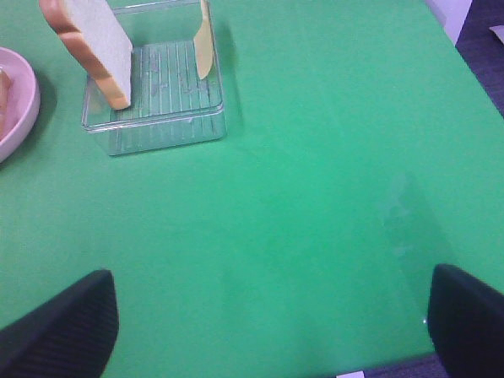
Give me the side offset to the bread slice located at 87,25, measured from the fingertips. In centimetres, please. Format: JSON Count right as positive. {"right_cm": -16.3}
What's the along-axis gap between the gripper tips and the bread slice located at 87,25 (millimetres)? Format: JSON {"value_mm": 325}
